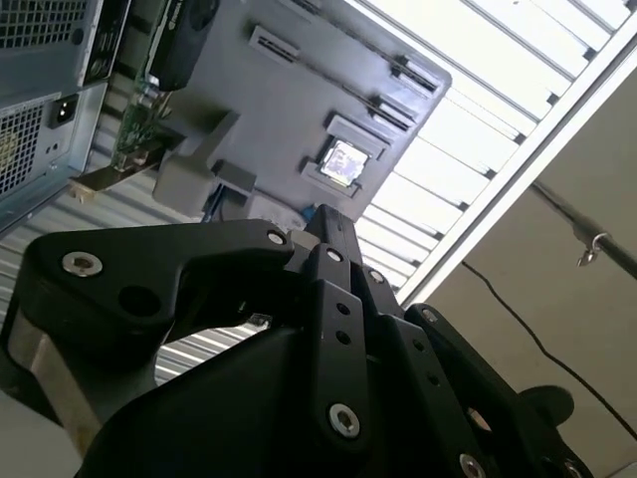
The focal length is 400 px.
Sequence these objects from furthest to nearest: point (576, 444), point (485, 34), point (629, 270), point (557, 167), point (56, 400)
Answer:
1. point (576, 444)
2. point (557, 167)
3. point (629, 270)
4. point (485, 34)
5. point (56, 400)

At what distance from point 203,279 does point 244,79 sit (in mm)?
270

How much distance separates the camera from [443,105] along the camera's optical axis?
1.111ft

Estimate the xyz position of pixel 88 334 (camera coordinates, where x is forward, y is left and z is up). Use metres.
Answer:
(0.065, 0.038, -0.016)

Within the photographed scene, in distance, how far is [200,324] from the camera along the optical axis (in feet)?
0.320

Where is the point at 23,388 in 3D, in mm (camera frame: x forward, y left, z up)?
(74, 56, -28)

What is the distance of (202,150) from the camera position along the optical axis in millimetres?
248

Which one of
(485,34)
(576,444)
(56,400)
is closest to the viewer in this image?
(56,400)

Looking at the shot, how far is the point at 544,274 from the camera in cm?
142.6

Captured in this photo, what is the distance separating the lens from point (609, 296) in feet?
4.855

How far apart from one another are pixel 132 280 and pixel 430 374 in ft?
0.205

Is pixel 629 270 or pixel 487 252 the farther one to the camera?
pixel 487 252

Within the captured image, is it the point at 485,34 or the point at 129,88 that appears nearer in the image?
the point at 485,34

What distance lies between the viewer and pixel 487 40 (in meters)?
0.313

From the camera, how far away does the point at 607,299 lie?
4.884 ft

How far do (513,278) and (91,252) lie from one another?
5.137ft

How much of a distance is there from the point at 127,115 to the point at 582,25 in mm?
351

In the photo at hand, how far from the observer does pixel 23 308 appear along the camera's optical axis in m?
0.068

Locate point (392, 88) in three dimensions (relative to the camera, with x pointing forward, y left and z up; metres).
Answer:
(0.323, -0.062, 0.124)

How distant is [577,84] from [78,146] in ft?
1.434

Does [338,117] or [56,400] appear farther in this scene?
[338,117]

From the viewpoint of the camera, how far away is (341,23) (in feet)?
0.979

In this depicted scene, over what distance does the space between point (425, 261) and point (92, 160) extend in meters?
0.347
